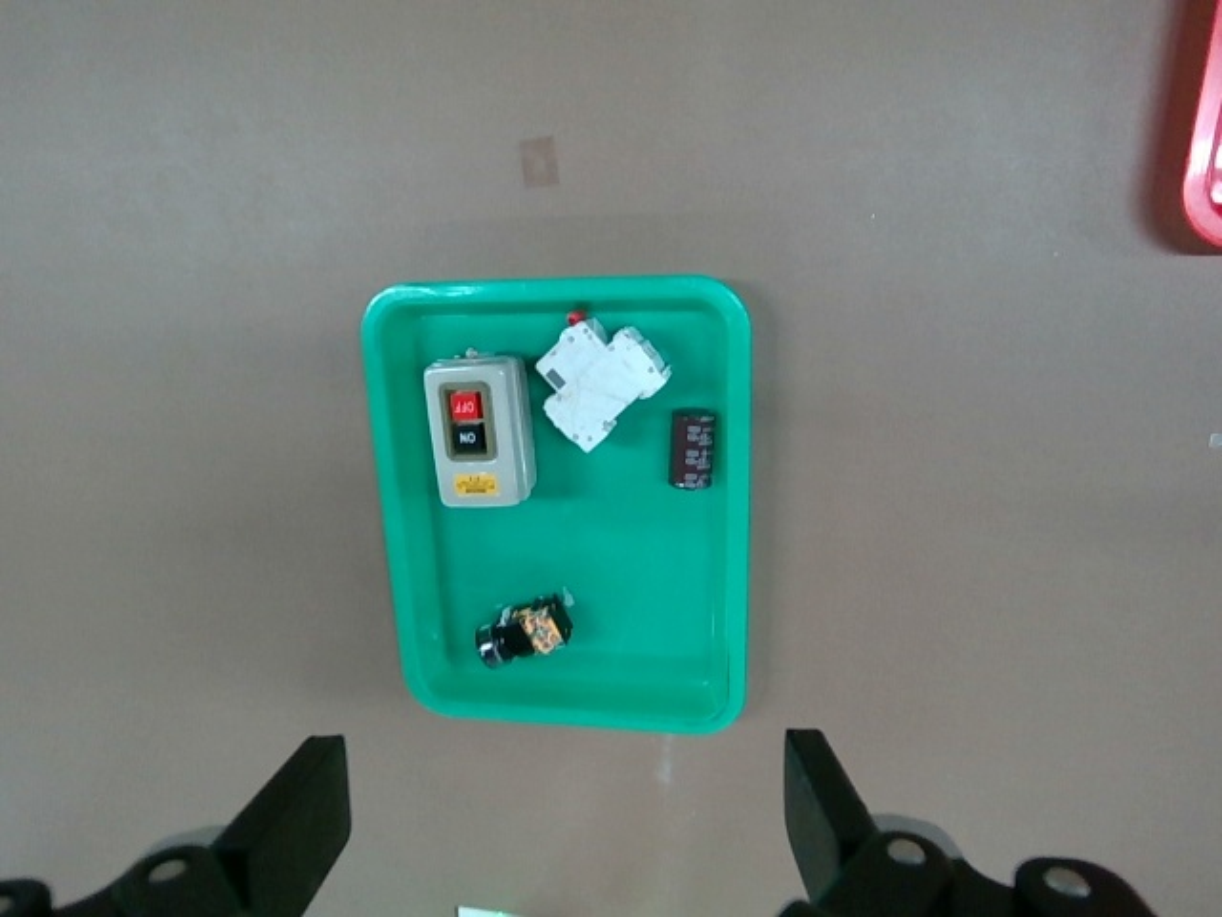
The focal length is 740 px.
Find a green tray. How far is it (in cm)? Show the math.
Pixel: (646, 554)
Opposite edges: (556, 279), (556, 723)
Size in pixels = 723 - 279 = 444 px
Physical size ~ 33.0 cm
Depth = focal length * physical size / size in pixels = 740 * 33.0 / 444 = 55.0 cm
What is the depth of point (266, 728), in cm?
65.8
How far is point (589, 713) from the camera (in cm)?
56.3
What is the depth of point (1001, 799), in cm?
55.7
